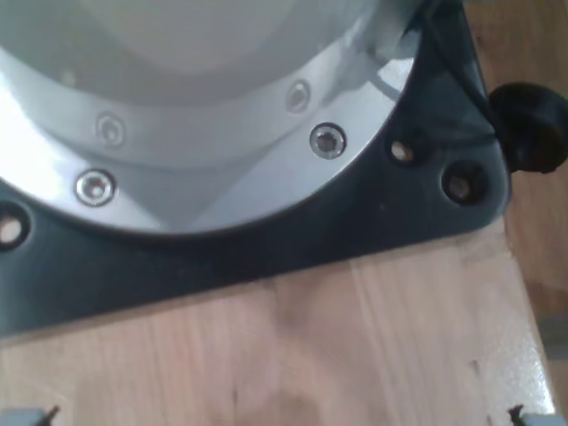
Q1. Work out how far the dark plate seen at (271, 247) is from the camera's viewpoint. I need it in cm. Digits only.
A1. 18.6

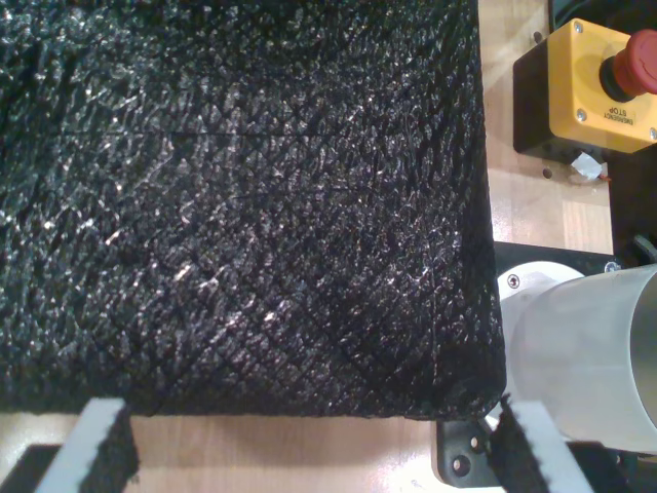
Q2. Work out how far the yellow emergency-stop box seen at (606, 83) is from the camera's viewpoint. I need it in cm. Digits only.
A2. 37.3

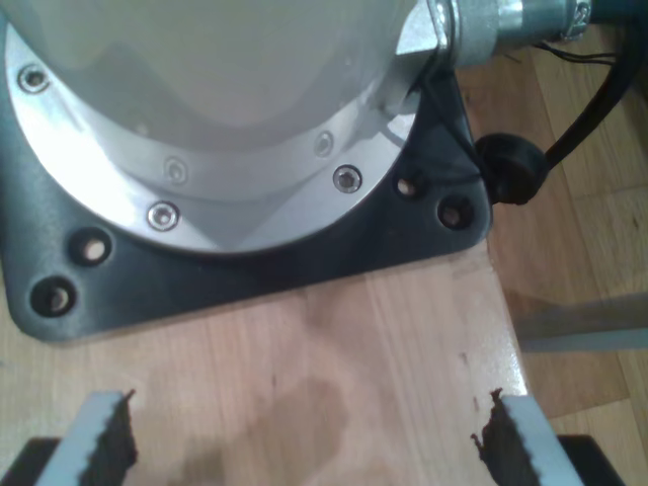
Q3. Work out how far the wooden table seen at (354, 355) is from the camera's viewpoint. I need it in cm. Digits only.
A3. 18.8

